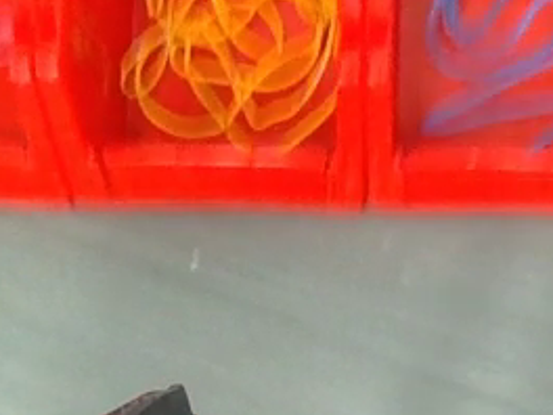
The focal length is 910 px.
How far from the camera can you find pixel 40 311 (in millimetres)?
429

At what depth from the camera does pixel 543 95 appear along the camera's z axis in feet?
1.33

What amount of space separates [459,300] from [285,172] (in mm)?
99

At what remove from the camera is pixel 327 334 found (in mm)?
409

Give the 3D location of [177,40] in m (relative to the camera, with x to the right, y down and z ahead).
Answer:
(-0.042, -0.073, 0.433)

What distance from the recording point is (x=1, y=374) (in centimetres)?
42.6

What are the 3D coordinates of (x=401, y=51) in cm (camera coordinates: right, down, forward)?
(5.8, -7.1, 42.0)

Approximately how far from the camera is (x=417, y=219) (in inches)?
16.26

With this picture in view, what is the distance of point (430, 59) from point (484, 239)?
86mm

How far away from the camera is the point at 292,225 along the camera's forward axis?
421 mm

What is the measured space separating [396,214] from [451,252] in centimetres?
3.0

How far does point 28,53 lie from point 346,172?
125 mm

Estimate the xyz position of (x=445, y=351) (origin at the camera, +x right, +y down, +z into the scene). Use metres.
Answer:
(0.076, 0.064, 0.399)

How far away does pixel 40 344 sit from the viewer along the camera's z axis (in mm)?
426

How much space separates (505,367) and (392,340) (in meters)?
0.05

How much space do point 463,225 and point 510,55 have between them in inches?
3.15

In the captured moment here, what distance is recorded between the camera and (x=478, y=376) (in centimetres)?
39.5

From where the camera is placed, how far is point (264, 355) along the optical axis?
0.41m
